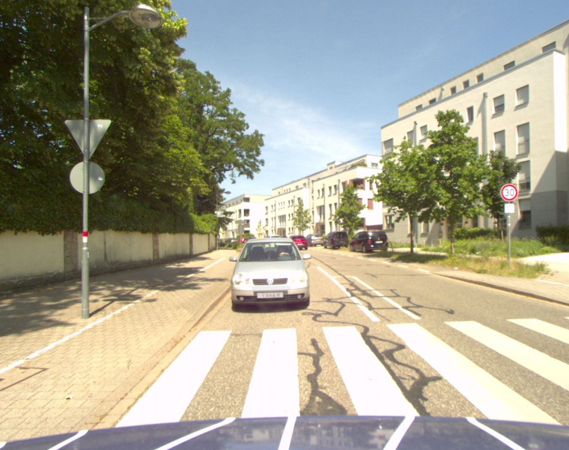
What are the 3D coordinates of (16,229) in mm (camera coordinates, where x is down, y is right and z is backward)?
(134, -6496, -8634)

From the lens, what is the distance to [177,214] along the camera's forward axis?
741 inches

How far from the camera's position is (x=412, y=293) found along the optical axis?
8.98m

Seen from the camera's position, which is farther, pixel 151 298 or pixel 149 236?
pixel 149 236

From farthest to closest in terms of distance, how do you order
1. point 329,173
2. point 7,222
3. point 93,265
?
point 329,173, point 93,265, point 7,222

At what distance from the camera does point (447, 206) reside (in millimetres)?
14924

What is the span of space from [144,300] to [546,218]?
91.1 feet

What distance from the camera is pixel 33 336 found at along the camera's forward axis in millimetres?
5755

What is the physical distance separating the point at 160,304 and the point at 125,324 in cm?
162

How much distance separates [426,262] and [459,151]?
202 inches

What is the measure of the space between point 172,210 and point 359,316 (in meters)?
14.5

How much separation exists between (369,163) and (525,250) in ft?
126

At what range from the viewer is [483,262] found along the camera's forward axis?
1276 cm

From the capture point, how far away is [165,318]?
6.79m

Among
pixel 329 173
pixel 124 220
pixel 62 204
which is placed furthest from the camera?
pixel 329 173

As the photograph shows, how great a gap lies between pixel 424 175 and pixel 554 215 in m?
15.1

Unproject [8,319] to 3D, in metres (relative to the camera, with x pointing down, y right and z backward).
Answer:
(1.85, -5.37, -6.85)

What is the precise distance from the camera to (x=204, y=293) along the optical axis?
950 cm

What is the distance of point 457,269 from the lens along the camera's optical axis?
1339 centimetres

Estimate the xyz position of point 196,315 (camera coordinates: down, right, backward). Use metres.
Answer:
(1.83, -1.76, -7.01)

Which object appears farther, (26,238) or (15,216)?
(26,238)

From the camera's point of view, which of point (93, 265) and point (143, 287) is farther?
point (93, 265)

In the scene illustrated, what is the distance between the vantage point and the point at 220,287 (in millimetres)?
10616
